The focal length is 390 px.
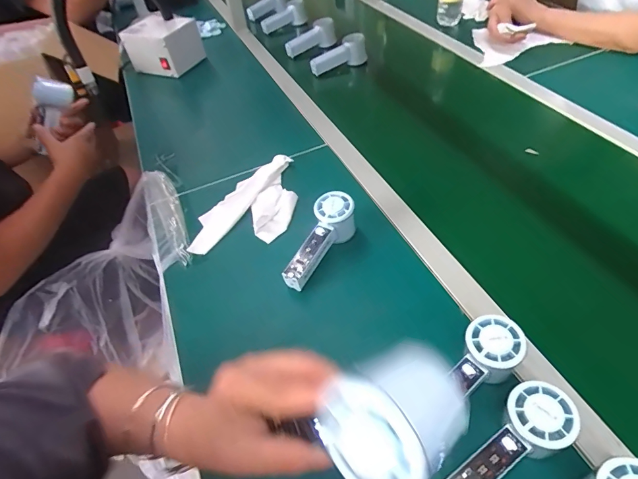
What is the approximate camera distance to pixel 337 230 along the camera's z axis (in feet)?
1.857

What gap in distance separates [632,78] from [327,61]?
659 millimetres

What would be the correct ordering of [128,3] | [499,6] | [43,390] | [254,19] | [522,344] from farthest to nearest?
[128,3] > [254,19] > [499,6] > [522,344] > [43,390]

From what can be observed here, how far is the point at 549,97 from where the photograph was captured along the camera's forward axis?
83.9 centimetres

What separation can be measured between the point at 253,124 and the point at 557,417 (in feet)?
4.204

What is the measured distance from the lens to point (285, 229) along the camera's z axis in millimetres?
631

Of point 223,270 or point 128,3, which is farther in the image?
point 128,3

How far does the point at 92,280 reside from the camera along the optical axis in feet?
2.575

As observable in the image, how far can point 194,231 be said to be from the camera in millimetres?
635

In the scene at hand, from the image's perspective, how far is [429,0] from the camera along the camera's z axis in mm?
1385

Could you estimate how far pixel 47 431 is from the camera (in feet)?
0.927

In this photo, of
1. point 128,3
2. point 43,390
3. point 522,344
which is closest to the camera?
point 43,390

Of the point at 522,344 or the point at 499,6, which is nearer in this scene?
the point at 522,344

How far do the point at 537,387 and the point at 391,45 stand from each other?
1.314 meters

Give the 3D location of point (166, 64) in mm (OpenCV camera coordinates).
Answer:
(-391, -449, 1013)

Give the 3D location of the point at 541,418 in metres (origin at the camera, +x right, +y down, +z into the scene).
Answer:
(0.199, 0.160, 0.352)

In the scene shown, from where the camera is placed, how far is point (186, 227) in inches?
25.43

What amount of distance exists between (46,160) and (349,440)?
0.911m

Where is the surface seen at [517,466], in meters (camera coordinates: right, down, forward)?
(0.192, 0.219, 0.381)

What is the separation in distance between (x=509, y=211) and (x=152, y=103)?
107.9 cm

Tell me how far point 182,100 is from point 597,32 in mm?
1095

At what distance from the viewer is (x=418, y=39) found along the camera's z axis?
1306mm

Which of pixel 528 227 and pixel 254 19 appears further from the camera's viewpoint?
pixel 254 19
